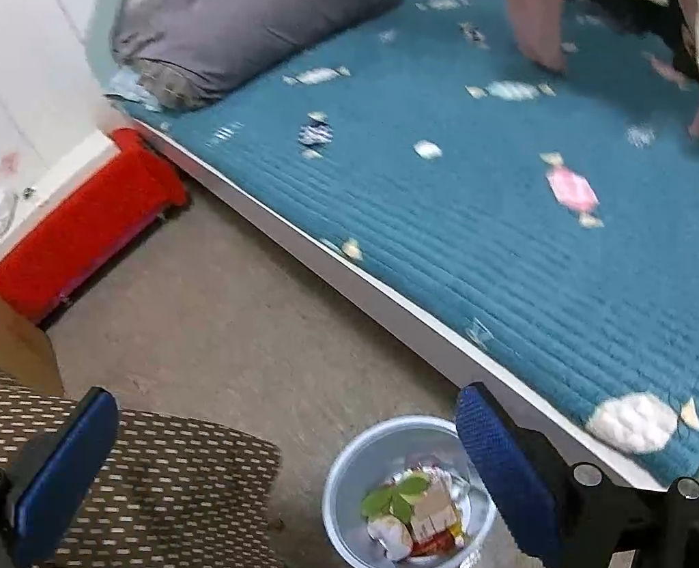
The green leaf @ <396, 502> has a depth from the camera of 68.6 cm.
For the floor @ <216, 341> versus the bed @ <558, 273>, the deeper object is the floor.
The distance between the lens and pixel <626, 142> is 58.2 cm.
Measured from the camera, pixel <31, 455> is 6.7 cm away.
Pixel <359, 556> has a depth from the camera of 53.2 cm.
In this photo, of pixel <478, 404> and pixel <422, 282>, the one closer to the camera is pixel <478, 404>.
